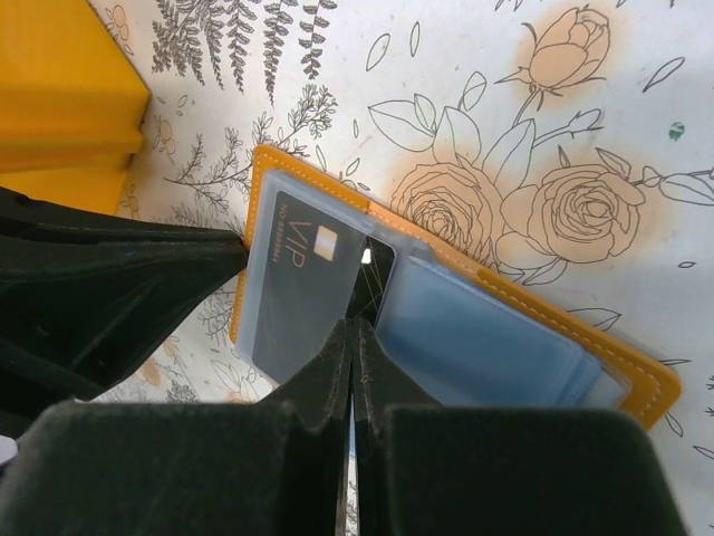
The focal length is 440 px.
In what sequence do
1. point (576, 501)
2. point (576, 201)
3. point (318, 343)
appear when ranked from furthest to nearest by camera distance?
point (318, 343) > point (576, 201) > point (576, 501)

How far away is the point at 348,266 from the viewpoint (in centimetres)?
15.4

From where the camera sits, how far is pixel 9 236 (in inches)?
5.59

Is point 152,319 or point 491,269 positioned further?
point 152,319

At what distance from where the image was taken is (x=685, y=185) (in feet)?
0.323

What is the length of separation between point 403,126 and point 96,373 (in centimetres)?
15.0

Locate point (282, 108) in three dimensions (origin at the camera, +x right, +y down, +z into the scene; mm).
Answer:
(-28, -62, 166)

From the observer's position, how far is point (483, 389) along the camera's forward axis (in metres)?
0.133

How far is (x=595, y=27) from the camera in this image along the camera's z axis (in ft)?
0.330

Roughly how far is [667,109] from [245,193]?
0.152 metres

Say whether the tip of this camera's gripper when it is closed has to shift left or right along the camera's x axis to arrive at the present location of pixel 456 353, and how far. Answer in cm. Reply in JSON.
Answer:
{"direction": "right", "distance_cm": 3.2}

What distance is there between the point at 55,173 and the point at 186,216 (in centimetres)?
6.4

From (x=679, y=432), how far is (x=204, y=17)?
21.7 centimetres

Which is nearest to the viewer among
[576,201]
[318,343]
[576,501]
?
[576,501]

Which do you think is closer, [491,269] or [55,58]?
[491,269]

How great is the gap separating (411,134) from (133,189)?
0.606ft

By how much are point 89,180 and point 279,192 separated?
132 millimetres

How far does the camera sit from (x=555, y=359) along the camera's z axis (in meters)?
0.119

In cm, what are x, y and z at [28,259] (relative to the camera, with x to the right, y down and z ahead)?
(-10.4, -0.4, 13.6)

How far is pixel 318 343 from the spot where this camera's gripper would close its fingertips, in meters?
0.028

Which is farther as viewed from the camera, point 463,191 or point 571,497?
point 463,191

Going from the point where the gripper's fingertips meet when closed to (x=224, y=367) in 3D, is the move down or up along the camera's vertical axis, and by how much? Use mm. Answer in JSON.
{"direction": "down", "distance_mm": 33}

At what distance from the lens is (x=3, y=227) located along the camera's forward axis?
143 millimetres

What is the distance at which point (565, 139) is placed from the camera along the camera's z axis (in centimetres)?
11.1

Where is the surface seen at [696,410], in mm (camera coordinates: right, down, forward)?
(86, 35, 109)

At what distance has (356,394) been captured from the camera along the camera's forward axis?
0.284 ft

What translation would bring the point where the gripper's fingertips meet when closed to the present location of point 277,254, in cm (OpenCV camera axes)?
(-3.1, -2.7, 2.7)
